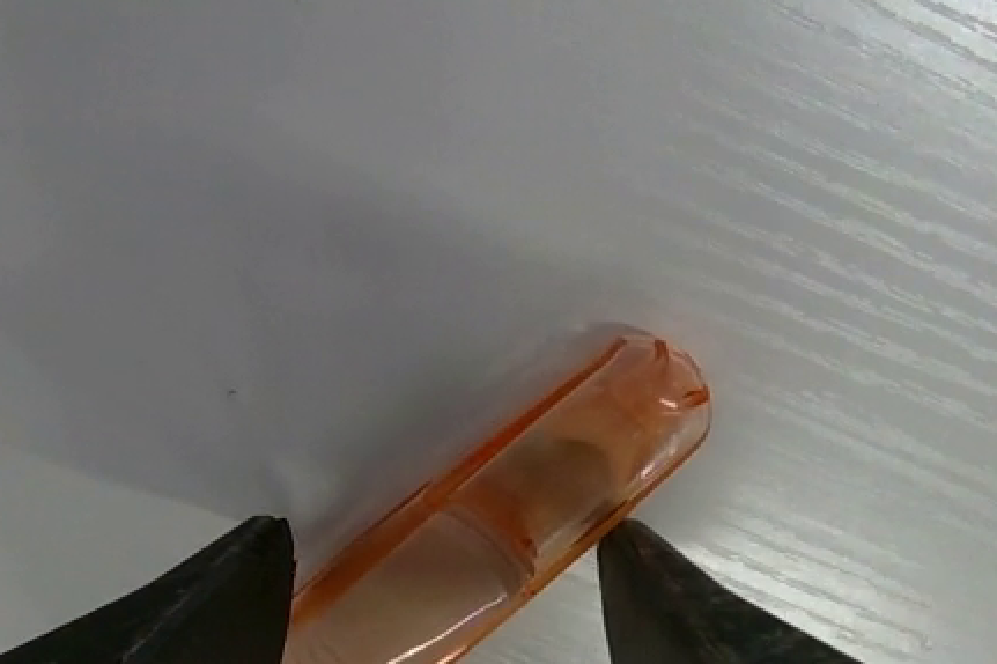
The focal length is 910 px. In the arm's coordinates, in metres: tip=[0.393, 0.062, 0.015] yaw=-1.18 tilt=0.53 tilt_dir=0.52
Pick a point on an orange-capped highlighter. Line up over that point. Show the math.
Orange-capped highlighter: at (431, 579)
Going straight down, the gripper lands at: (440, 535)
Gap right in the picture ≈ 0.000 m
Gap up in the picture ≈ -0.001 m
Picture right, in the arm's axes = (cos(yaw), sin(yaw)) = (cos(-1.18), sin(-1.18)) = (0.381, -0.925)
Picture up, in the arm's axes = (-sin(yaw), cos(yaw)) = (0.925, 0.381)
Move = gap right × picture right + gap up × picture up = 0.000 × (0.381, -0.925) + (-0.001) × (0.925, 0.381) = (-0.001, 0.000) m
New position = tip + move = (0.393, 0.062) + (-0.001, 0.000) = (0.392, 0.062) m
Distance to move = √((-0.001)² + 0.000²) = 0.001 m
Lined up before moving (within 0.02 m)? 0.001 < 0.02, so yes
